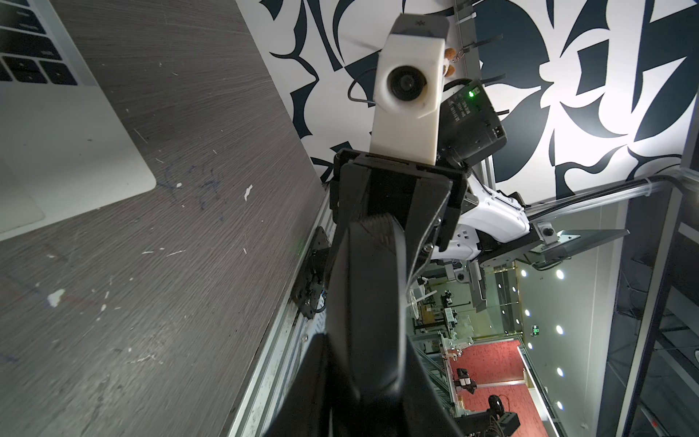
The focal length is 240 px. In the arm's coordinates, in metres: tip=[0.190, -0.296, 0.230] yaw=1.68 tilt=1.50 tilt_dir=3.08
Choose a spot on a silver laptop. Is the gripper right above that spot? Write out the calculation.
Silver laptop: at (74, 166)
Spot straight below the gripper: (29, 419)
Error right in the picture ≈ -0.095 m, ignoring height (the point only appears right of the landing spot because of the viewpoint)
Error up in the picture ≈ 0.127 m
Picture right, in the arm's axes = (cos(yaw), sin(yaw)) = (cos(1.68), sin(1.68)) = (-0.109, 0.994)
Picture up, in the arm's axes = (-sin(yaw), cos(yaw)) = (-0.994, -0.109)
Move = error right × picture right + error up × picture up = -0.095 × (-0.109, 0.994) + 0.127 × (-0.994, -0.109) = (-0.116, -0.108) m
Target = tip + move = (0.190, -0.296) + (-0.116, -0.108) = (0.074, -0.404) m
Distance to move = √((-0.116)² + (-0.108)²) = 0.158 m
Lined up (within 0.02 m)? 0.158 ≥ 0.02, so no
